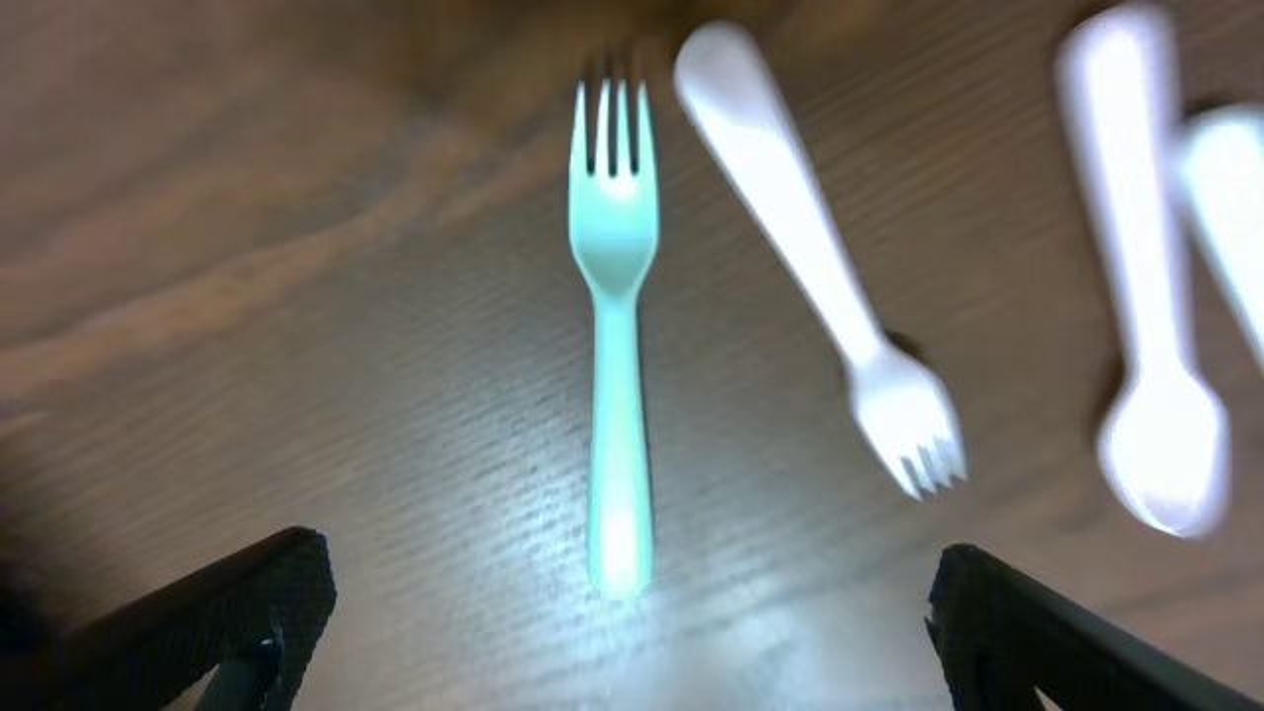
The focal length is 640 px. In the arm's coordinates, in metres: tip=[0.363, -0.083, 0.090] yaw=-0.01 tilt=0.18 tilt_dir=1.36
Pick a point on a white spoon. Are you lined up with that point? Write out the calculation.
White spoon: pixel (1166, 431)
Going straight down, the gripper lands at: (615, 380)
Offset right in the picture ≈ 0.178 m
Offset up in the picture ≈ -0.017 m
Picture right, in the arm's axes = (cos(yaw), sin(yaw)) = (cos(-0.01), sin(-0.01)) = (1.000, -0.010)
Picture up, in the arm's axes = (-sin(yaw), cos(yaw)) = (0.010, 1.000)
Move = offset right × picture right + offset up × picture up = 0.178 × (1.000, -0.010) + (-0.017) × (0.010, 1.000) = (0.178, -0.019) m
Target = tip + move = (0.363, -0.083) + (0.178, -0.019) = (0.541, -0.102) m
Distance to move = √(0.178² + (-0.019)²) = 0.179 m
Lined up (within 0.02 m)? 0.179 ≥ 0.02, so no
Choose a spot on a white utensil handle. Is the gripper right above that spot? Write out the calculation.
White utensil handle: pixel (725, 87)
Going straight down, the gripper lands at: (615, 380)
Offset right in the picture ≈ 0.030 m
Offset up in the picture ≈ 0.085 m
Picture right, in the arm's axes = (cos(yaw), sin(yaw)) = (cos(-0.01), sin(-0.01)) = (1.000, -0.010)
Picture up, in the arm's axes = (-sin(yaw), cos(yaw)) = (0.010, 1.000)
Move = offset right × picture right + offset up × picture up = 0.030 × (1.000, -0.010) + 0.085 × (0.010, 1.000) = (0.031, 0.085) m
Target = tip + move = (0.363, -0.083) + (0.031, 0.085) = (0.394, 0.002) m
Distance to move = √(0.031² + 0.085²) = 0.090 m
Lined up (within 0.02 m)? 0.090 ≥ 0.02, so no
